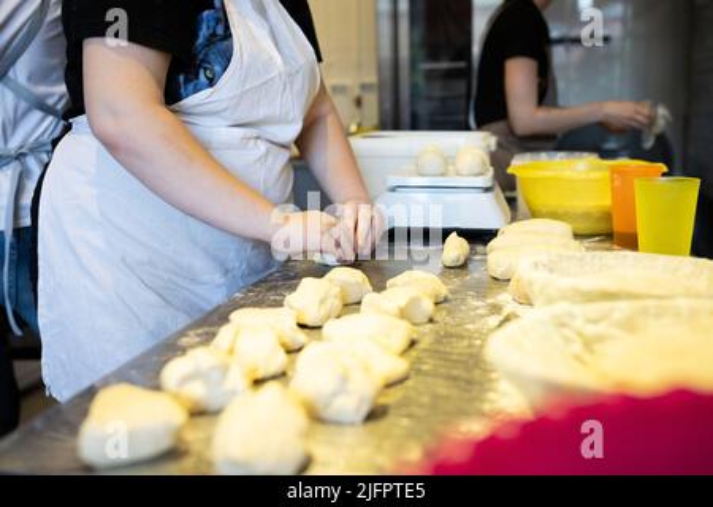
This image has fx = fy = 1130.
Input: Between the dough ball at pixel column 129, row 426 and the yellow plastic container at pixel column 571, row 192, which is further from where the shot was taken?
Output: the yellow plastic container
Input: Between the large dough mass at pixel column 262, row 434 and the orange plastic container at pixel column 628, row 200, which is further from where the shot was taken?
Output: the orange plastic container
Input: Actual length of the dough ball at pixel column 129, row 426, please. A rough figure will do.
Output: ~0.1 m
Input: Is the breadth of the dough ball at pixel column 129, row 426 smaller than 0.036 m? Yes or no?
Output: no
